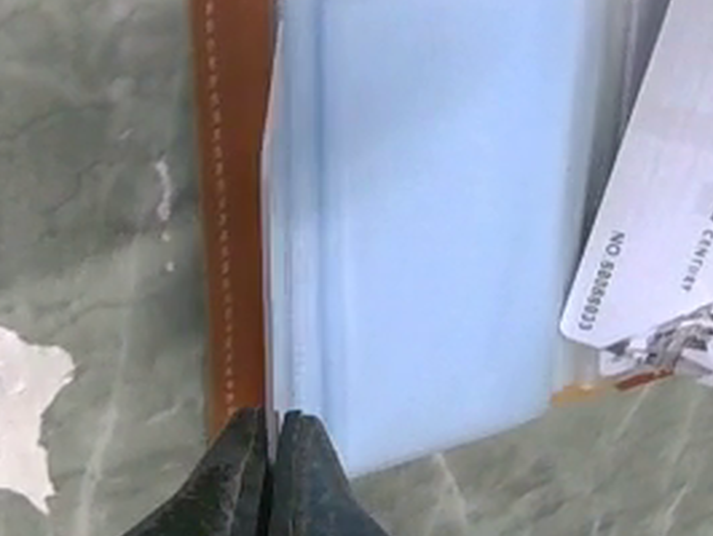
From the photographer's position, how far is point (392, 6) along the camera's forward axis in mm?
178

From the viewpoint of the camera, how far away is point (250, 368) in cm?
19.8

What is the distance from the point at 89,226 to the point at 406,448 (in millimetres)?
79

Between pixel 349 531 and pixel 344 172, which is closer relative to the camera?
pixel 349 531

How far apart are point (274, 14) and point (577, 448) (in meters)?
0.137

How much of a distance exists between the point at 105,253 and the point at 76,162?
0.017 m

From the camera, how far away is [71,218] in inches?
6.76

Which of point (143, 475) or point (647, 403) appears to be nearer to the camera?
point (143, 475)

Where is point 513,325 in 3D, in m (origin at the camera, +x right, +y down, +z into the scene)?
(0.032, 0.012, 0.214)

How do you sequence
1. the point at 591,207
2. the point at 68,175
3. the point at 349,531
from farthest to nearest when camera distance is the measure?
the point at 591,207 > the point at 68,175 > the point at 349,531

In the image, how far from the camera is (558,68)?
19.7cm

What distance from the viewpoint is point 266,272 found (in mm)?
189

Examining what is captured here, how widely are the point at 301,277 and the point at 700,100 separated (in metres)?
0.080

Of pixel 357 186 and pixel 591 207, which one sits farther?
pixel 591 207

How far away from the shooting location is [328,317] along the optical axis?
192mm

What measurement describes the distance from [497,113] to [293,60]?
0.138 feet

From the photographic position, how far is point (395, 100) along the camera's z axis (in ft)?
0.604

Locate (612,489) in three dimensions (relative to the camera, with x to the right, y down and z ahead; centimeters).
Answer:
(6.5, 5.7, 26.9)

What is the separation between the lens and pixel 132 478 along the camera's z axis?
0.644 feet

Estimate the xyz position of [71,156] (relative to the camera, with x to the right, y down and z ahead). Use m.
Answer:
(-0.046, -0.018, 0.168)

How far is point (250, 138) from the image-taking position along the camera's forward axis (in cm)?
17.8

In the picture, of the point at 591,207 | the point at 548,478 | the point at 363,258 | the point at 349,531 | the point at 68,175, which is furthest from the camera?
the point at 548,478

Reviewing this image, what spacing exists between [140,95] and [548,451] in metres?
0.135
